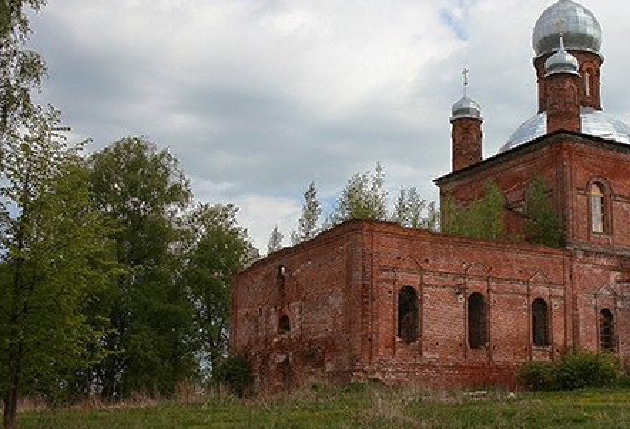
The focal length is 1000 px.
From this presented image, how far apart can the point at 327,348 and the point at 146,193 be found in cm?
1441

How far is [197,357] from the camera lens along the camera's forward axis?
3966 cm

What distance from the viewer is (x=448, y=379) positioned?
27.5 meters

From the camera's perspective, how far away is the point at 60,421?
18.9 metres

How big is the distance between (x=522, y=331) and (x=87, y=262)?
15853 mm

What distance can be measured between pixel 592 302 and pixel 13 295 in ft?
66.1

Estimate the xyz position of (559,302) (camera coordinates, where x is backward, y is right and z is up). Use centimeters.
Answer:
(-3047, 750, -272)

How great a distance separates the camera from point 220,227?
41.3 meters

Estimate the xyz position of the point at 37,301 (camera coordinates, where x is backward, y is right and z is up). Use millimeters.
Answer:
(-16323, -4338, -1350)

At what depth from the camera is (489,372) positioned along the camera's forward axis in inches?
1120

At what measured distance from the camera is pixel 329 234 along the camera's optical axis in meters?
27.9

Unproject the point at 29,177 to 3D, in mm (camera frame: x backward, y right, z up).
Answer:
(-16692, -4610, 616)

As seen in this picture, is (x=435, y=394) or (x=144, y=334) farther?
(x=144, y=334)

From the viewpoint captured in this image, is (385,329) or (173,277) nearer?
(385,329)

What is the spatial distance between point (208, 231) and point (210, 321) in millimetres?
3575

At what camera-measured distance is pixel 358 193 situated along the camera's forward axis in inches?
1583

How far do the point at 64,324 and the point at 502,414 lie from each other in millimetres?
7501

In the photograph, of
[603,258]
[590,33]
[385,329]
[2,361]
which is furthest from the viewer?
[590,33]

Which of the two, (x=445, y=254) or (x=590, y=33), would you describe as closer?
(x=445, y=254)

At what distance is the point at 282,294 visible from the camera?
98.9 feet

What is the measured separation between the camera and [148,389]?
3584cm

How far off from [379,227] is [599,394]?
7.14 meters

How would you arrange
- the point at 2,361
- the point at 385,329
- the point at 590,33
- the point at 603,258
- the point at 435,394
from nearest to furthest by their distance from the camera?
the point at 2,361 < the point at 435,394 < the point at 385,329 < the point at 603,258 < the point at 590,33
